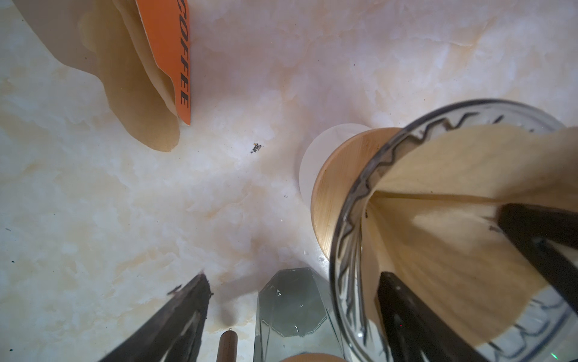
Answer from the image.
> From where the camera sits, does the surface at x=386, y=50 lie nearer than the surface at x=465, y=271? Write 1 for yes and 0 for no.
0
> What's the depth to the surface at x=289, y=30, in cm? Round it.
Around 20 cm.
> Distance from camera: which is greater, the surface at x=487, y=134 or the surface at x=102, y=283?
The surface at x=102, y=283.
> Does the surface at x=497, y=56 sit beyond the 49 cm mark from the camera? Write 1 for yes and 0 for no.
0
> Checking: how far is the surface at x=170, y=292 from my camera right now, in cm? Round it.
Around 23 cm.
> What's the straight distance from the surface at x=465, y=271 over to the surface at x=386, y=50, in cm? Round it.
Around 20 cm.
